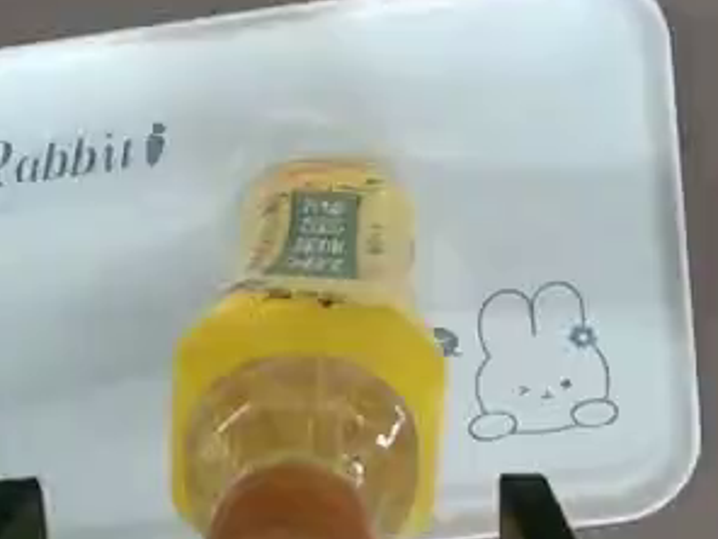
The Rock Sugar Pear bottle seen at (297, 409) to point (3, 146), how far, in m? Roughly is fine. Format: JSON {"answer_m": 0.22}
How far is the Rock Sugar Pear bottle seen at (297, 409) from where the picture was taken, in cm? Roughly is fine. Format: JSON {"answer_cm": 18}
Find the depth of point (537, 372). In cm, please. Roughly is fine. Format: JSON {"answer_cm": 38}
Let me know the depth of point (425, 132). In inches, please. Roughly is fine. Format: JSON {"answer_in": 14}
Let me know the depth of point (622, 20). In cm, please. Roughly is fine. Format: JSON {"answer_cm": 34}
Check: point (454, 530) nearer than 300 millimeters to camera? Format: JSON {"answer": false}
